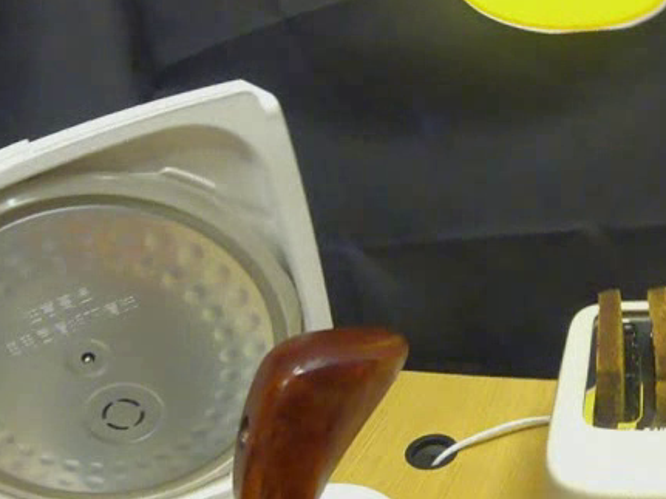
Query: Compute the depth of the point at column 504, row 402 in camera coordinates. I need it in cm. Roughly is fine. Number only.
Result: 51
Query: Which of the point at column 512, row 269 or the open cooker at column 79, row 334 is the shorter distance from the camera?
Result: open cooker at column 79, row 334
Query: Determine whether the point at column 178, row 244 is positioned at a distance of less than 16cm from the camera.
Result: No
Query: Checking: how far is the point at column 172, row 244 from my camera right now, in cm? Roughly is fine. Number only.
Result: 20
Query: How far is the point at column 231, row 57 from me, looking through this camera, in cm? Roughly is fine. Number only.
Result: 76
Query: The point at column 555, row 96 closer than the point at column 107, row 62?
Result: Yes
Query: What is the direct line distance between the point at column 231, row 57 and the open cooker at column 79, row 334, in cm? Roughly is fine. Number only.
Result: 69
